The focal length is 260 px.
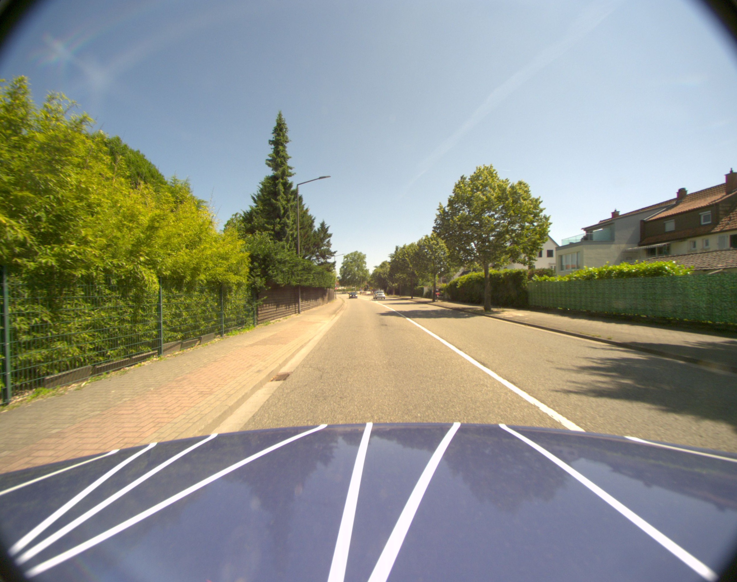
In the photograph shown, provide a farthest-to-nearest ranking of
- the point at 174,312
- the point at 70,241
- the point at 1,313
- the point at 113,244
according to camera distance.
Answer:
the point at 174,312 > the point at 113,244 > the point at 70,241 > the point at 1,313

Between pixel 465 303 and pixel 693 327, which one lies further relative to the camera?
pixel 465 303

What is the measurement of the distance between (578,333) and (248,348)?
402 inches

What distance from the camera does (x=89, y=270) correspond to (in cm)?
460

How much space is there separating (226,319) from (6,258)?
558 cm

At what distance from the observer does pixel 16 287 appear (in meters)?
3.76

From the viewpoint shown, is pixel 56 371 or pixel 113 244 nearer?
pixel 56 371

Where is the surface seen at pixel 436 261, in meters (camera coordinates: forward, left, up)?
(26.45, -6.83, 3.36)

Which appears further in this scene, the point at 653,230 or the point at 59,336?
the point at 653,230

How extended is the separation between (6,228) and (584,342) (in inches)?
469

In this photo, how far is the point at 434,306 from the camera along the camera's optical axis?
75.2 ft

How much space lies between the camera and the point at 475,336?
8.77 metres

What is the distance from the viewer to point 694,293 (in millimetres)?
8131

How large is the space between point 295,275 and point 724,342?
617 inches

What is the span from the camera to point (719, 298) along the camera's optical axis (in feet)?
24.2

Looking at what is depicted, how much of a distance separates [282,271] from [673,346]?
1341 cm

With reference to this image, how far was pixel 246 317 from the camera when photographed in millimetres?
11020

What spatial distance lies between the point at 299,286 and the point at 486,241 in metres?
11.3

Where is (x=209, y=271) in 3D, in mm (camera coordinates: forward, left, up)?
(8033, 4991, 688)

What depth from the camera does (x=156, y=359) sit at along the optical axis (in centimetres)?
594

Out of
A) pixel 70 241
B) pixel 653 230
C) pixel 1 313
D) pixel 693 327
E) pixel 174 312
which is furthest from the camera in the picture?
pixel 653 230

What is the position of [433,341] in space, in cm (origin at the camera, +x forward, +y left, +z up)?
(816, -200, -150)

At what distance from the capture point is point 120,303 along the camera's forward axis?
17.0 ft
